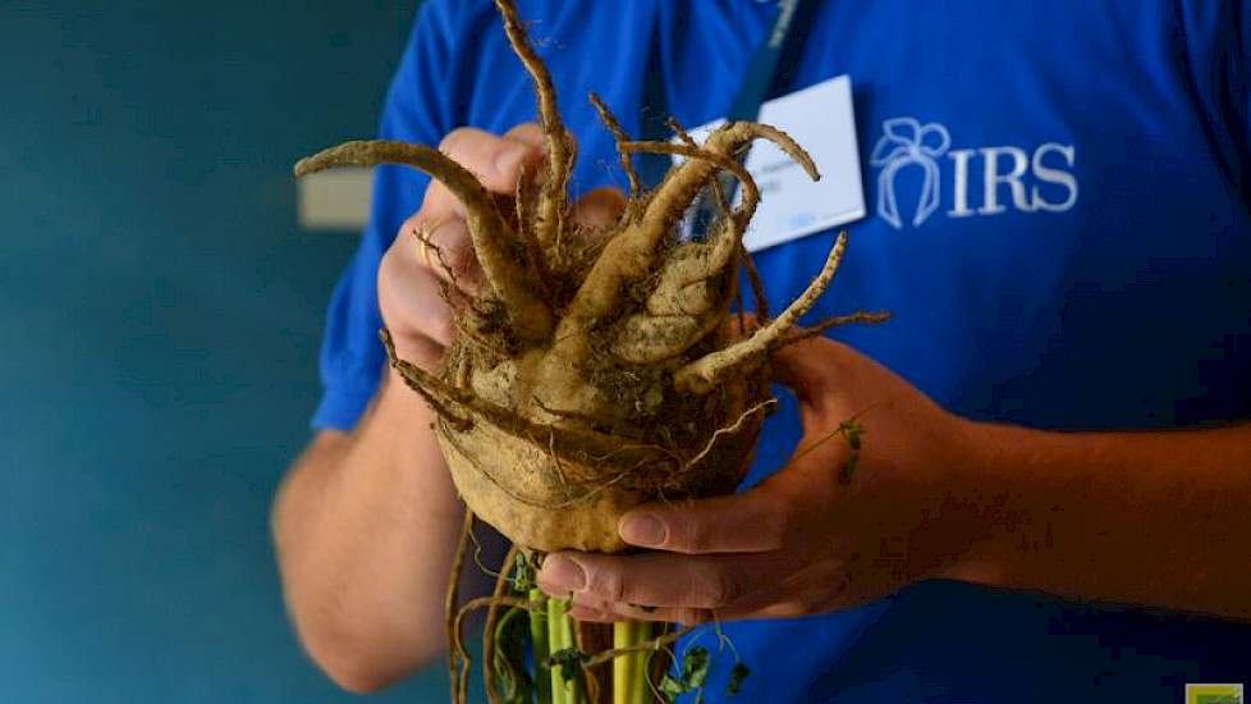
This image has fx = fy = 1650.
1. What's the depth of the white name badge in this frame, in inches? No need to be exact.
24
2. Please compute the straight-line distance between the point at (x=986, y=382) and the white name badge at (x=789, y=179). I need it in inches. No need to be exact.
4
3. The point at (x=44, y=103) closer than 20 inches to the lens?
no
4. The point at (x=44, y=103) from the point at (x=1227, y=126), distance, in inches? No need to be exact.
23
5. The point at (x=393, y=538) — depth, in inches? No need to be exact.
23
